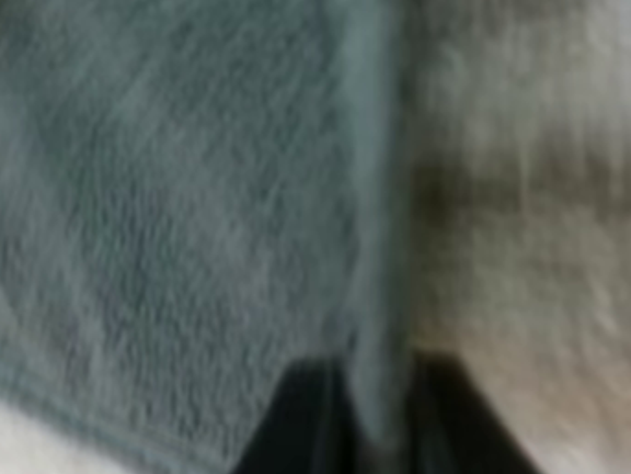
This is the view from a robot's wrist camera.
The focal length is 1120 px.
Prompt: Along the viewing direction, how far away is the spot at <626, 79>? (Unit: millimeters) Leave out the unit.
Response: 113

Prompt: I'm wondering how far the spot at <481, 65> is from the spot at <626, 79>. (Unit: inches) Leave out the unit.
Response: 0.7

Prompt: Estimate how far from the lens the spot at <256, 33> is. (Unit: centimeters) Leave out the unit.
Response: 13.5

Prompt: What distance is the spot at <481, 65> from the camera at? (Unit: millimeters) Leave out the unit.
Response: 125

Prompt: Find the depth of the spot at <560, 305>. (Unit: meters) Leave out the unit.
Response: 0.128

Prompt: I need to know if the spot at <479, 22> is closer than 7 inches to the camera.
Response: yes

